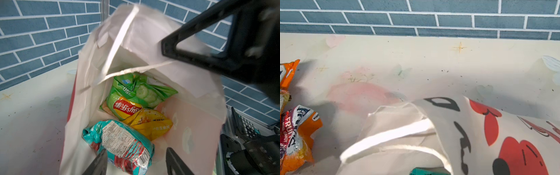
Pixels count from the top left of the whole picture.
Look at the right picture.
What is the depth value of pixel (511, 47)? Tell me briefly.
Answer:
The distance from the camera to pixel (511, 47) is 51 centimeters.
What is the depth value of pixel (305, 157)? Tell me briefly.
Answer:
The distance from the camera to pixel (305, 157) is 41 centimeters.
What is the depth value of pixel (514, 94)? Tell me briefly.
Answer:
The distance from the camera to pixel (514, 94) is 44 centimeters.
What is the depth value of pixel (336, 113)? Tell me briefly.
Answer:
The distance from the camera to pixel (336, 113) is 51 centimeters.
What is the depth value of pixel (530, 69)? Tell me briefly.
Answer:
The distance from the camera to pixel (530, 69) is 46 centimeters.
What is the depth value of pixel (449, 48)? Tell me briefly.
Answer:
The distance from the camera to pixel (449, 48) is 55 centimeters.
